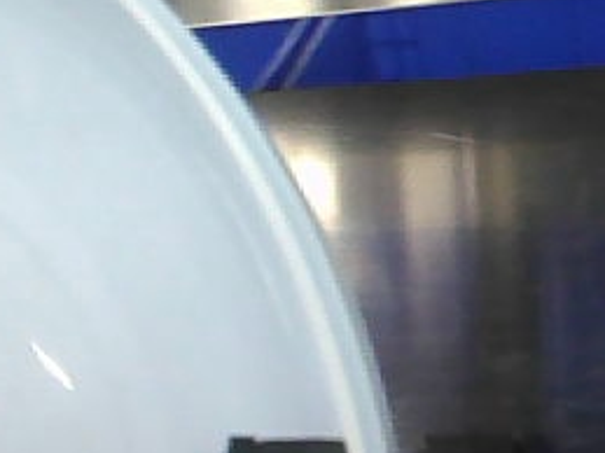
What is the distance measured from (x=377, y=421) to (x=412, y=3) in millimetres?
533

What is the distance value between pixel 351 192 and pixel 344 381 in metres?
0.457

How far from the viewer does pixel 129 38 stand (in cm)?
13.3

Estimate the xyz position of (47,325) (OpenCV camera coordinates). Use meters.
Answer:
(-0.034, 0.013, 0.161)

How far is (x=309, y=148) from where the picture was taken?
2.022 feet

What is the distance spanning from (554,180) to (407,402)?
15.2cm

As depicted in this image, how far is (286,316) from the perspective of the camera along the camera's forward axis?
13.0 centimetres

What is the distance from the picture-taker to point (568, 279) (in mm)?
466

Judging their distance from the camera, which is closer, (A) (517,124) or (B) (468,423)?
(B) (468,423)

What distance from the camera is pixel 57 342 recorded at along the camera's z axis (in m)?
0.160

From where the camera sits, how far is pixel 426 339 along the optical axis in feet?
1.499

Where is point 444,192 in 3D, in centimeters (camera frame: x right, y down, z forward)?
(6.7, -1.6, 54.2)

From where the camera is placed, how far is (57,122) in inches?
5.93

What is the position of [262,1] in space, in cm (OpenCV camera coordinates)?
(-2.2, -12.7, 65.0)

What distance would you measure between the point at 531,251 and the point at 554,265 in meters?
0.015

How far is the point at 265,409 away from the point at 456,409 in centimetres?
29.6

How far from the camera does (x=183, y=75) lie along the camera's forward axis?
0.417ft

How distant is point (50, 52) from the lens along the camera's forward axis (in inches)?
5.78

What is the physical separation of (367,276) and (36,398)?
0.345 meters
